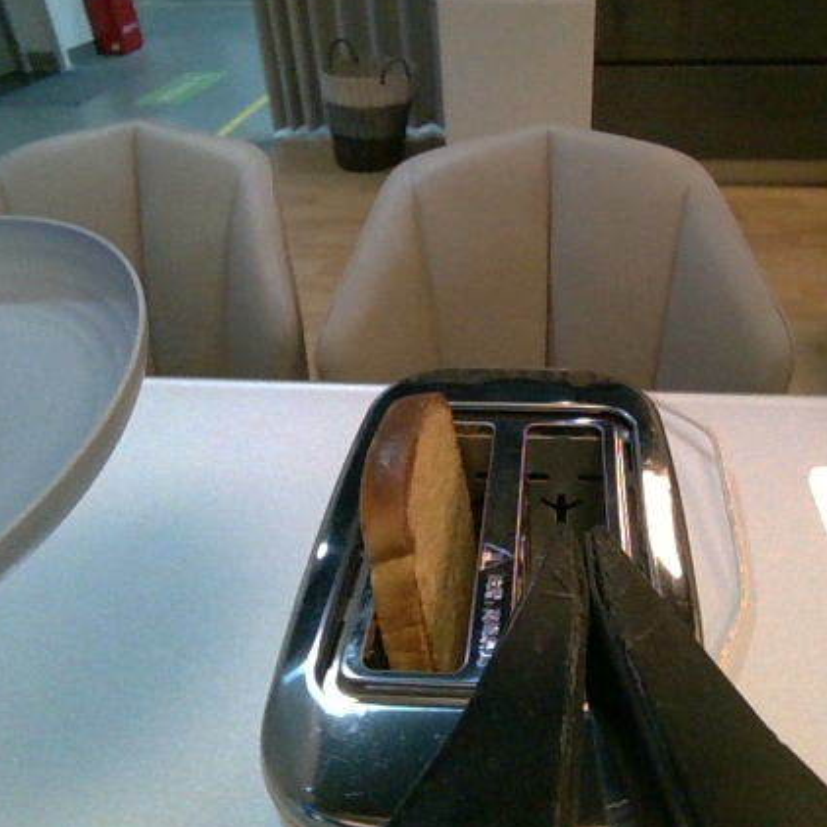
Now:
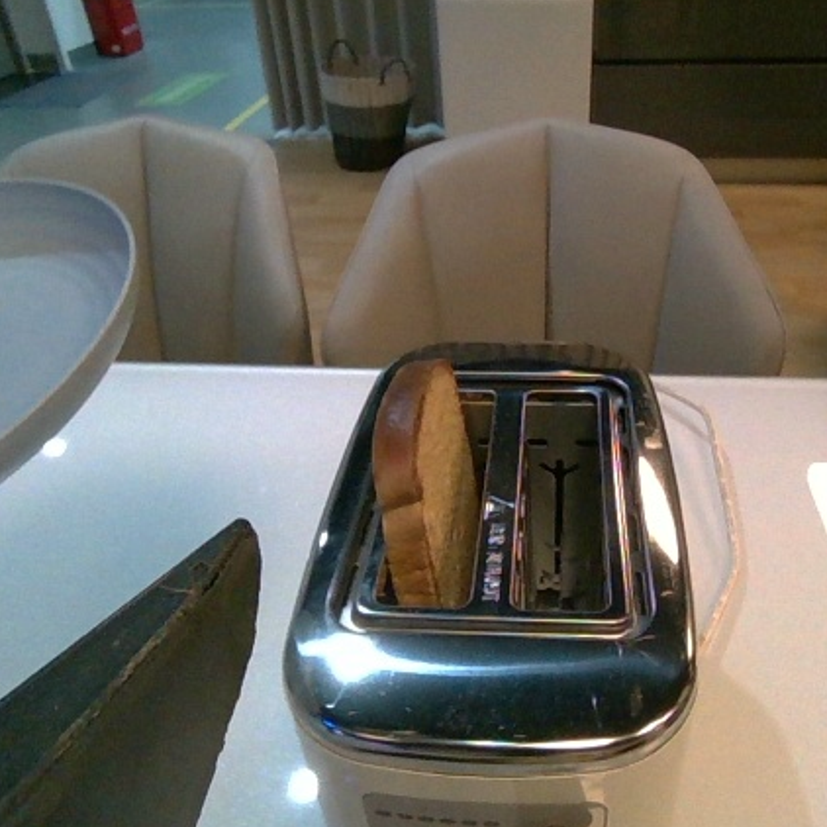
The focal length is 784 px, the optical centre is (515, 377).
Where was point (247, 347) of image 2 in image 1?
[241, 358]
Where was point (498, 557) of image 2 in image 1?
[495, 614]
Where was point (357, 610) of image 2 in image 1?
[343, 674]
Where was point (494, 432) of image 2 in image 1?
[493, 469]
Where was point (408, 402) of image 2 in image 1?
[400, 445]
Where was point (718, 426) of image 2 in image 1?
[725, 447]
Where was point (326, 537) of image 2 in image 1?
[311, 589]
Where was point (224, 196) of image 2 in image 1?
[217, 204]
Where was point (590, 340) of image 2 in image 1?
[593, 356]
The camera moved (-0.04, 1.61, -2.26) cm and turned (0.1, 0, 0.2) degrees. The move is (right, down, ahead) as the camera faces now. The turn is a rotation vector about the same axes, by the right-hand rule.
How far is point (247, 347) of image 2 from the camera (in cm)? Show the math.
In image 1: (241, 358)
Lens distortion: small
Without the rotation = (241, 358) rotated by (-0.1, 0, -0.2) degrees = (241, 360)
Parallax in y = 360 - 347 = 13 px
Pixels from centre = 360 - 377 = -17 px
Depth = (focal length × move down - pixels from centre × move ahead) / parallax = (784 × 1.61 - (-17) × (-2.26)) / 13 = (1262.24 - 38.42) / 13 = 1223.82 / 13 = 94.1 cm
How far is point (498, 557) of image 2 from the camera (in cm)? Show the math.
In image 1: (495, 614)
Lens distortion: small
Without the rotation = (495, 614) rotated by (-0.1, 0, -0.2) degrees = (496, 616)
Parallax in y = 616 - 557 = 59 px
Pixels from centre = 616 - 377 = 239 px
Depth = (focal length × move down - pixels from centre × move ahead) / parallax = (784 × 1.61 - 239 × (-2.26)) / 59 = (1262.24 - (-540.14)) / 59 = 1802.38 / 59 = 30.5 cm
